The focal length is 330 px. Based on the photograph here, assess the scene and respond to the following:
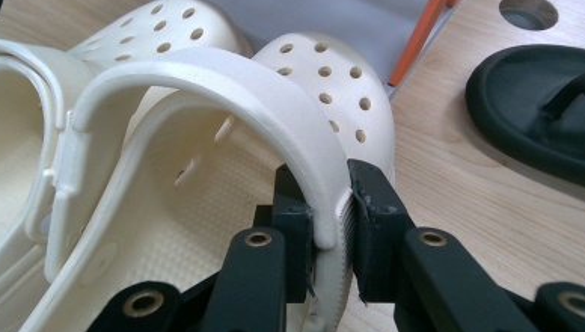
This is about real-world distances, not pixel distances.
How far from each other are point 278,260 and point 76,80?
0.14m

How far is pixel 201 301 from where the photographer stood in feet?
0.22

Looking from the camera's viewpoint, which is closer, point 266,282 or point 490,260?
point 266,282

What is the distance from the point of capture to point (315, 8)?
29.1cm

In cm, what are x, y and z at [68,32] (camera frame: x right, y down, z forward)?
(-20.7, -12.3, 30.6)

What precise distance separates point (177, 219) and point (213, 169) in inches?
1.20

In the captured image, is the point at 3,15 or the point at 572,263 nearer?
the point at 572,263

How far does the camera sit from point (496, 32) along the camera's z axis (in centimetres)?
28.2

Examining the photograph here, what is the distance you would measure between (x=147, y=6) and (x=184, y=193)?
0.461 feet

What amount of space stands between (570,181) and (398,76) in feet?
0.44

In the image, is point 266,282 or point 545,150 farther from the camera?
point 545,150

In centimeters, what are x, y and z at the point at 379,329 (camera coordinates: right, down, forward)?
(4.9, 9.2, 18.1)

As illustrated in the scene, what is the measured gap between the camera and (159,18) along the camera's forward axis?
0.21m

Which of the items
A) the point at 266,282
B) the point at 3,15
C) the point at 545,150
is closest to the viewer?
the point at 266,282

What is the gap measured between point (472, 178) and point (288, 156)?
0.19 meters

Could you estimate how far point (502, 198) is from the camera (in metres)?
0.21

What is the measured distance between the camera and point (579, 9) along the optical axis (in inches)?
11.44

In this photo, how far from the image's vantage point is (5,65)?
0.15m

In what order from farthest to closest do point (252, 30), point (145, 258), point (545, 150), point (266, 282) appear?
1. point (252, 30)
2. point (545, 150)
3. point (145, 258)
4. point (266, 282)

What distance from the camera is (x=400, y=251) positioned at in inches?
2.90

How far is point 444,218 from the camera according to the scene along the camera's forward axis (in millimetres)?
208

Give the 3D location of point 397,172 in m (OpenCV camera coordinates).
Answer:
(0.072, 0.005, 0.225)

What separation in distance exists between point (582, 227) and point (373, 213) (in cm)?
20.8
